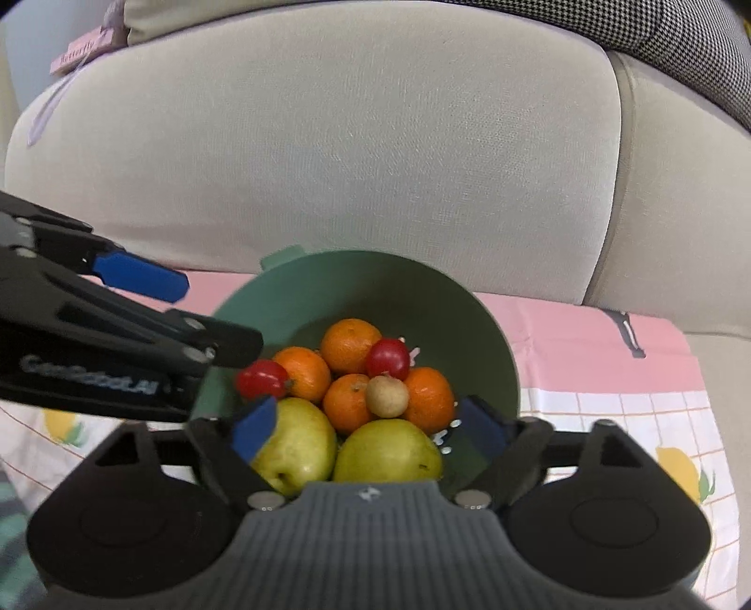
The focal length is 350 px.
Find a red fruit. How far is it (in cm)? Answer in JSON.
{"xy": [389, 354], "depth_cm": 22.7}
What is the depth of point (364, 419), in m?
0.214
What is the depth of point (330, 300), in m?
0.265
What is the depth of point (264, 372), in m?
0.205
